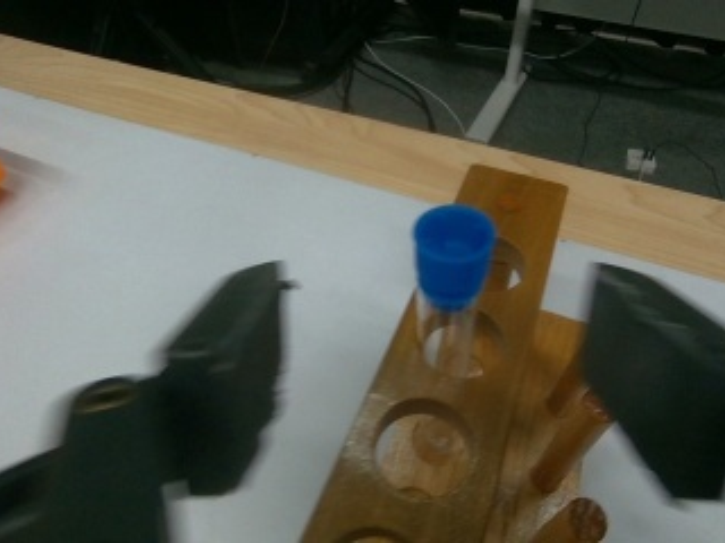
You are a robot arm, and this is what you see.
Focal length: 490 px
(1) depth from camera for the spot at pixel (442,272)
No need to be exact. Reply in plain English.
Solution: 10 cm, roughly.
(2) For this image, is the camera closer to the spot at pixel (431,399) or not, when compared with the spot at pixel (549,188)?
Solution: Yes
(3) Which is farther away in this picture, the brown wooden tube rack at pixel (472,428) or the spot at pixel (701,111)? Reply in plain English.
Solution: The spot at pixel (701,111), it's more distant.
(4) Depth of the blue cap at pixel (451,288) from the viewer? No need to be exact. Reply in plain English.
Solution: 10 cm from the camera.
(5) Which sits in front relative to the camera, the spot at pixel (291,507) or the spot at pixel (327,80)? Reply in plain English.
Solution: I'd say the spot at pixel (291,507).
(6) How far apart, point to point, are the brown wooden tube rack at pixel (472,428) and the blue cap at pixel (451,288)? No need to be exact. Reply in plain English.
Solution: About 4 cm, straight-line.
(7) Where along the depth axis is the spot at pixel (105,231), counting from the camera? No need to be exact. Reply in plain English.
Solution: It's about 29 cm away.
(8) Judging from the image, how far is the spot at pixel (291,507) from the spot at pixel (549,188)? No need to be exact. Reply in plain English.
Solution: About 15 cm.
